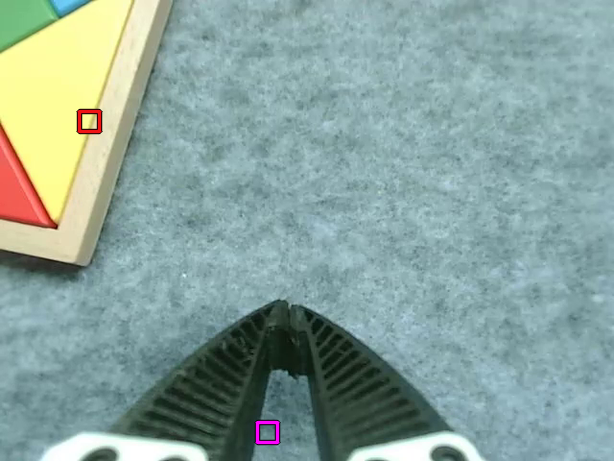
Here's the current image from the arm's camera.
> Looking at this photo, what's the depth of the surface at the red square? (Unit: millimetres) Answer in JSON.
{"value_mm": 148}
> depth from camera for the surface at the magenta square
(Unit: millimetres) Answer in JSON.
{"value_mm": 131}
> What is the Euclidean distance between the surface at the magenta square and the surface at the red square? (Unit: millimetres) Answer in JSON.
{"value_mm": 117}
